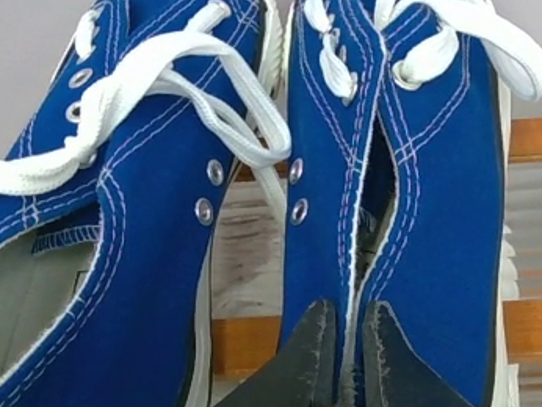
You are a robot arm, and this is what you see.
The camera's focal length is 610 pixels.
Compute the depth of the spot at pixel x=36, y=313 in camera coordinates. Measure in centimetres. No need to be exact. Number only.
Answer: 20
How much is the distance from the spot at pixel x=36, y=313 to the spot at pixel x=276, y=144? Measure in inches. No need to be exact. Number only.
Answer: 4
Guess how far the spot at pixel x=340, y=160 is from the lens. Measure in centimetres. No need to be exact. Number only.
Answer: 17
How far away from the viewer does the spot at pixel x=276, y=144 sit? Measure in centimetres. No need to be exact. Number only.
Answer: 21
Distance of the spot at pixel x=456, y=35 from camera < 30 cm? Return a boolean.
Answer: true
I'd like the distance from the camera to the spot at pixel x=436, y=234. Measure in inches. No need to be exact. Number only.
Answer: 6
